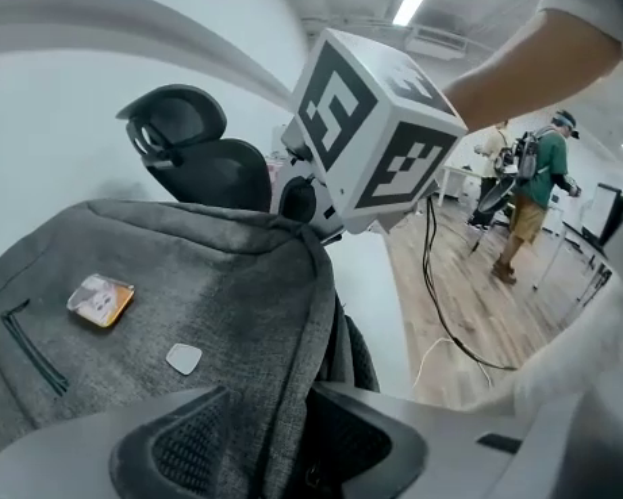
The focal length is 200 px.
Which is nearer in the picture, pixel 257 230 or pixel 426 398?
pixel 257 230

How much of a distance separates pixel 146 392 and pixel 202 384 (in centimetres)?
3.5

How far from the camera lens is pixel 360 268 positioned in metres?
0.26

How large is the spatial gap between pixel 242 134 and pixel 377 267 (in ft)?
5.36

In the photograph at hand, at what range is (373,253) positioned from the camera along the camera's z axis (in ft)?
0.98

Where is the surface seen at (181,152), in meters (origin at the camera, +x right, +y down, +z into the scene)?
(-0.300, -0.252, 0.421)

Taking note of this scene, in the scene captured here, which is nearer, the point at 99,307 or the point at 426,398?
the point at 99,307

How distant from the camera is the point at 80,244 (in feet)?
0.40

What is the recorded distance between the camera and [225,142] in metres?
0.40

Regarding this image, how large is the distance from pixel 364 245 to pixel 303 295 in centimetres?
21.2

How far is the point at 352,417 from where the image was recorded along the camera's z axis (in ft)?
0.19

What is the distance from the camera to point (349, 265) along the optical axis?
0.865 ft

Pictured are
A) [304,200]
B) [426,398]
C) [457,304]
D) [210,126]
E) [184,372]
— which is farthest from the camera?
[457,304]

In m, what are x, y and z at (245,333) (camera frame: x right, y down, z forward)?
(-0.039, 0.050, 0.110)

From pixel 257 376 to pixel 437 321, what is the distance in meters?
1.40

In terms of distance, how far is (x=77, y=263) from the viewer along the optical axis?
0.365 feet

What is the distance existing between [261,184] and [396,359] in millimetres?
444

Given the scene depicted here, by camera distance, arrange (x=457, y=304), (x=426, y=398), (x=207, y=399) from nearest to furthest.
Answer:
1. (x=207, y=399)
2. (x=426, y=398)
3. (x=457, y=304)

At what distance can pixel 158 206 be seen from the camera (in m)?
0.19

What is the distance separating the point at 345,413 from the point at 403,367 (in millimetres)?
110

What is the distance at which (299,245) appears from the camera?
0.510 ft

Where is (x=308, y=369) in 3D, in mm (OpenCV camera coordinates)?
(1, 59, 90)
